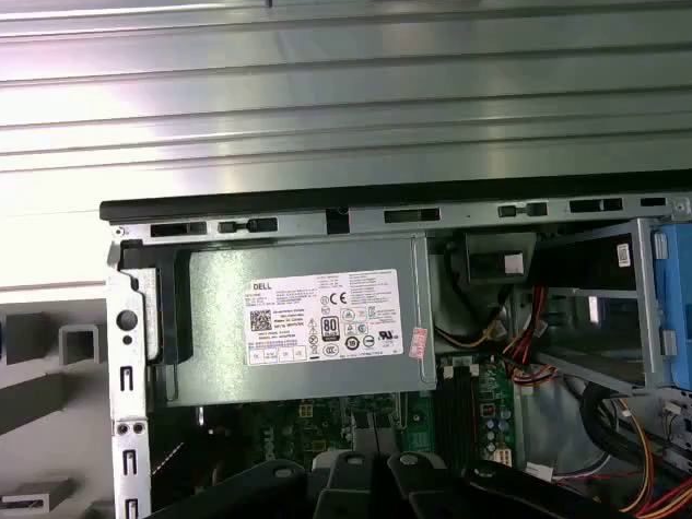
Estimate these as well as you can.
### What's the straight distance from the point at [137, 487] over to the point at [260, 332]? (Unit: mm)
88mm

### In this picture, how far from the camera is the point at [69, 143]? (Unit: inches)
14.8in

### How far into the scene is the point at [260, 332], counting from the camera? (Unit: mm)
214mm

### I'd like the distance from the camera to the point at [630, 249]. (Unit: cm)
22.8cm

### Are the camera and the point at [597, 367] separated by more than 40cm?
no

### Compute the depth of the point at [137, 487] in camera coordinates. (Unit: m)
0.194m

